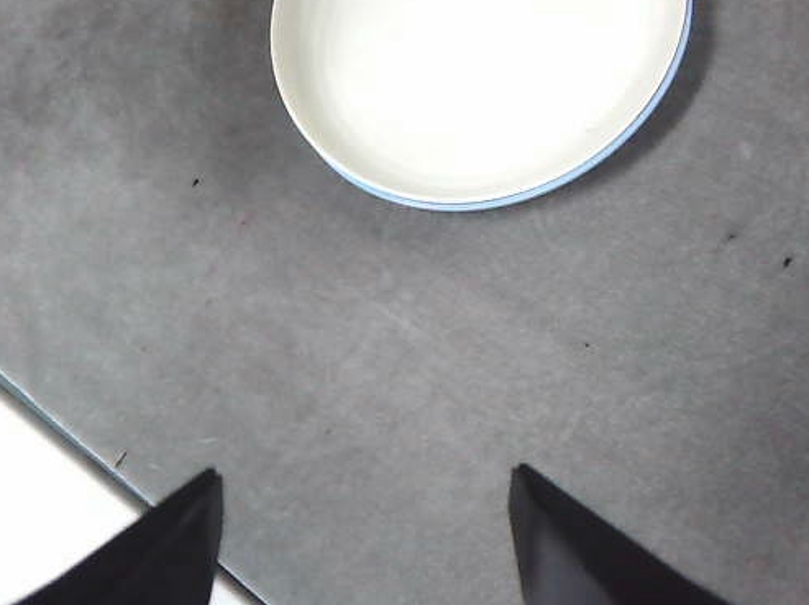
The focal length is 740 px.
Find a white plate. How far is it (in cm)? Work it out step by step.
Pixel: (465, 66)
Endpoints: (274, 66), (676, 66)
Size in the image = 676 - 274 = 402 px
True size: about 19.6 cm
Depth = focal length * true size / size in the image = 740 * 19.6 / 402 = 36.1 cm
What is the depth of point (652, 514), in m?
0.31
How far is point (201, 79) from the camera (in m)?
0.44
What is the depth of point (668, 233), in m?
0.34
